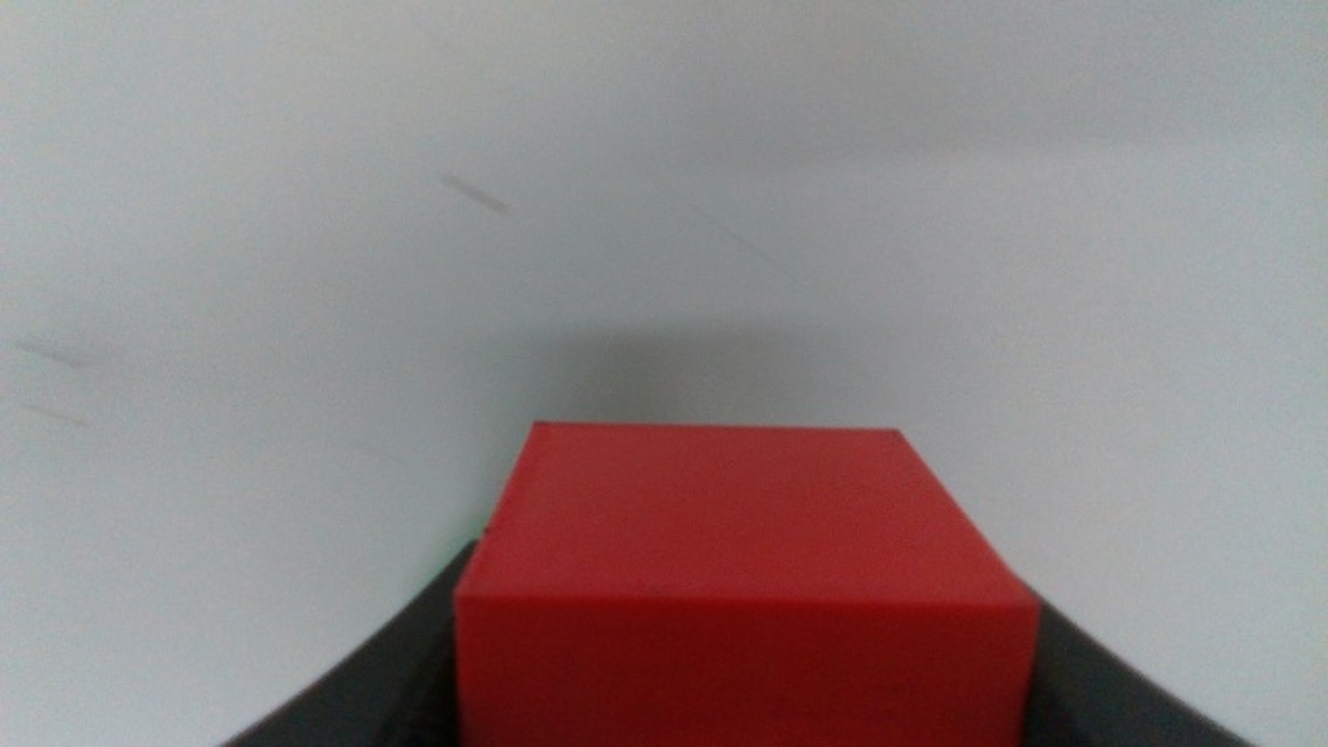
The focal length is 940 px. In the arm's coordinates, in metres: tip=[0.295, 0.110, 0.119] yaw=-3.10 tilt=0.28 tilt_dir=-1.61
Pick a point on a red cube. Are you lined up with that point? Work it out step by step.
Red cube: pixel (743, 582)
Where the gripper would land: (708, 631)
Offset right in the picture ≈ 0.002 m
Offset up in the picture ≈ 0.016 m
Picture right, in the arm's axes = (cos(yaw), sin(yaw)) = (cos(-3.10), sin(-3.10)) = (-0.999, -0.042)
Picture up, in the arm's axes = (-sin(yaw), cos(yaw)) = (0.042, -0.999)
Move = offset right × picture right + offset up × picture up = 0.002 × (-0.999, -0.042) + 0.016 × (0.042, -0.999) = (-0.001, -0.016) m
Target = tip + move = (0.295, 0.110) + (-0.001, -0.016) = (0.294, 0.094) m
Distance to move = √((-0.001)² + (-0.016)²) = 0.016 m
Lined up (within 0.02 m)? 0.016 < 0.02, so yes
